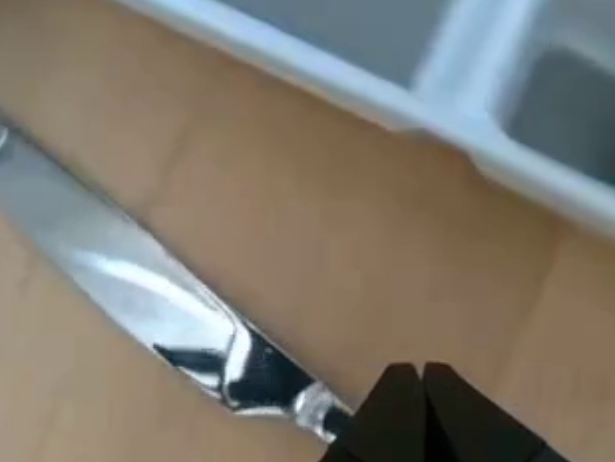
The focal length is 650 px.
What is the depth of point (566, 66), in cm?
16.0
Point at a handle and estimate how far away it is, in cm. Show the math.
Pixel: (311, 405)
Endpoints: (105, 311), (162, 245)
Size in pixels = √((162 - 105)² + (311 - 245)²) = 87 px
Real size ≈ 2.1 cm
Depth = focal length · real size / size in pixels = 650 · 2.1 / 87 = 15.7 cm
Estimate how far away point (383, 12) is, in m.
0.161
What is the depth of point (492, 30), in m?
0.125
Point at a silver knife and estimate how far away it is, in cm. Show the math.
Pixel: (122, 289)
Endpoints: (105, 311), (163, 245)
Size in pixels = √((163 - 105)² + (311 - 245)²) = 88 px
Real size ≈ 2.1 cm
Depth = focal length · real size / size in pixels = 650 · 2.1 / 88 = 15.5 cm
